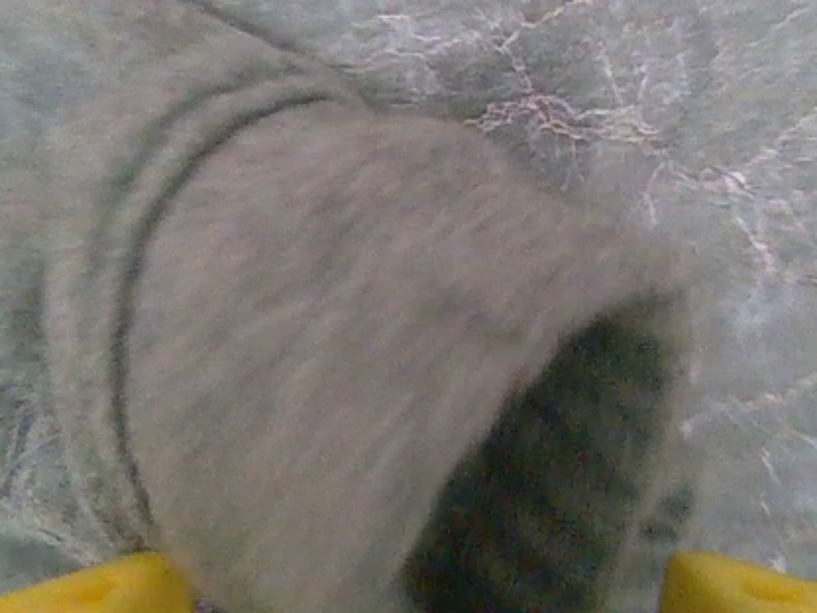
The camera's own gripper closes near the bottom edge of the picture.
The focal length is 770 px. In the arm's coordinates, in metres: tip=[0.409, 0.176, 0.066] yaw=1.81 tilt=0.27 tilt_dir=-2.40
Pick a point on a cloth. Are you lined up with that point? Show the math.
Cloth: pixel (134, 287)
Going straight down, the gripper lands at: (460, 440)
Offset right in the picture ≈ -0.046 m
Offset up in the picture ≈ 0.032 m
Picture right, in the arm's axes = (cos(yaw), sin(yaw)) = (cos(1.81), sin(1.81)) = (-0.237, 0.972)
Picture up, in the arm's axes = (-sin(yaw), cos(yaw)) = (-0.972, -0.237)
Move = offset right * picture right + offset up * picture up = -0.046 * (-0.237, 0.972) + 0.032 * (-0.972, -0.237) = (-0.020, -0.052) m
Target = tip + move = (0.409, 0.176) + (-0.020, -0.052) = (0.389, 0.124) m
Distance to move = sqrt((-0.020)^2 + (-0.052)^2) = 0.056 m
Lined up (within 0.02 m)? 0.056 >= 0.02, so no
